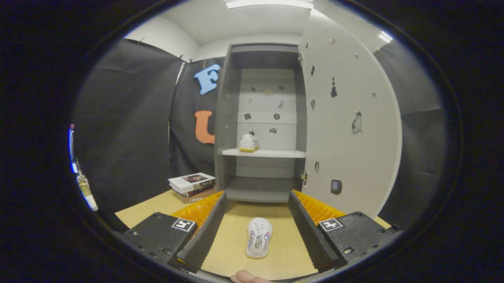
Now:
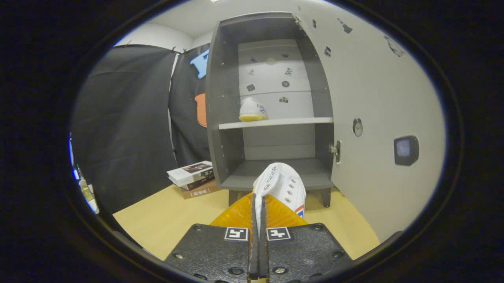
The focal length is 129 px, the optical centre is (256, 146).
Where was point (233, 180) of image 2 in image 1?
[228, 192]
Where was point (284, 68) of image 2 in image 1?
[277, 101]
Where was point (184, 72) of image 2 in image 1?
[187, 84]
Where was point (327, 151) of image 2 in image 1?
[300, 176]
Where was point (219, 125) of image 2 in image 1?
[222, 152]
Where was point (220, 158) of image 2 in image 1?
[221, 176]
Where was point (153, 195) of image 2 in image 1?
[153, 198]
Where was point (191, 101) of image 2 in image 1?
[191, 116]
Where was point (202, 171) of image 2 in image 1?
[200, 182]
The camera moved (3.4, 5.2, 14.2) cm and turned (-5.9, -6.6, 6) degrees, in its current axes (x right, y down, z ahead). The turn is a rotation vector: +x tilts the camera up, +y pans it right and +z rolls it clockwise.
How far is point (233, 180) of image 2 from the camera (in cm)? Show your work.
In image 1: (228, 192)
Lens distortion: too large to triangulate
Estimated depth ≈ 36.6 cm
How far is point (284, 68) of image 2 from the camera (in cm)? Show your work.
In image 1: (277, 101)
Lens distortion: too large to triangulate
Estimated depth ≈ 52.7 cm
